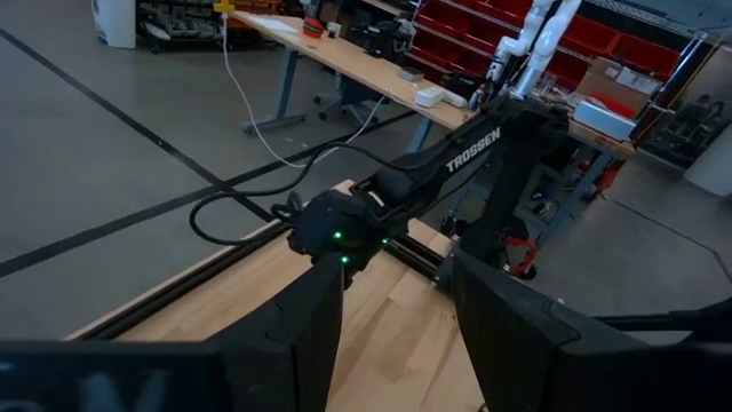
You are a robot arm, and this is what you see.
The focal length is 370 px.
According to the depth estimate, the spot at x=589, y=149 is 244 centimetres from the camera.
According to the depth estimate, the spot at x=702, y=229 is 415 centimetres from the camera.
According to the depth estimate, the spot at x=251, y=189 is 248 centimetres from the camera.
